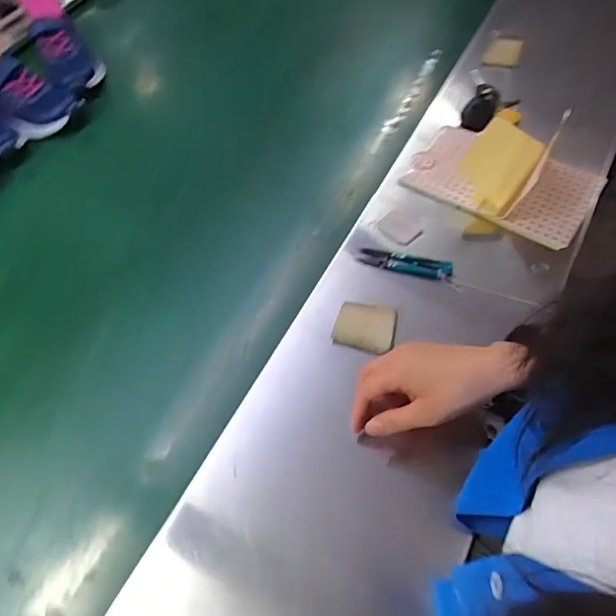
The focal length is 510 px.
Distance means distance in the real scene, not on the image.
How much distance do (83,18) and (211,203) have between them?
0.612 metres

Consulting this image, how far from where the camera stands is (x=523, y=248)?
573 millimetres

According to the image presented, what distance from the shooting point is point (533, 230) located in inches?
22.82

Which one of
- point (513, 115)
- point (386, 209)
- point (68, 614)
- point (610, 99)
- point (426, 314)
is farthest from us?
point (610, 99)

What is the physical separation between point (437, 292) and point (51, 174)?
636mm

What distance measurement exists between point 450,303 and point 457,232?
10.8 cm

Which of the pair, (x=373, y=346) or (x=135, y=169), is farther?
(x=135, y=169)

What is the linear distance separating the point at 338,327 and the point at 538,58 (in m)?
0.539

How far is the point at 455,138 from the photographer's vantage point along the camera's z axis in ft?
2.161

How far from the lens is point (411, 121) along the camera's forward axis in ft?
2.436

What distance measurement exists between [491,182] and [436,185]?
0.208 ft

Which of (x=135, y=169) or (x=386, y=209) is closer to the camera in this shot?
(x=386, y=209)

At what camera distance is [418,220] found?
612mm

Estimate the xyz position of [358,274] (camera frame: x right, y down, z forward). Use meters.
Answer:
(0.058, -0.038, 0.578)

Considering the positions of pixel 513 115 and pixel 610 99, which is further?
pixel 610 99

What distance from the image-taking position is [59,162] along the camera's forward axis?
82.0 cm

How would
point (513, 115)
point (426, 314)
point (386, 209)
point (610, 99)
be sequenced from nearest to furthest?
point (426, 314) → point (386, 209) → point (513, 115) → point (610, 99)

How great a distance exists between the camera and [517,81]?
722 mm

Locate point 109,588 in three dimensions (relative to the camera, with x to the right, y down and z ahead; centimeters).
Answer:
(-17.6, 24.8, 45.1)

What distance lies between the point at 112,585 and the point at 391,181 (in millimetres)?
527

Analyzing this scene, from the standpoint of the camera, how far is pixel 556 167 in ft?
2.013

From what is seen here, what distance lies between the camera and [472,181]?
0.608 meters

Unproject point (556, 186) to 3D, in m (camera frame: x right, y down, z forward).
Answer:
(0.291, -0.143, 0.597)
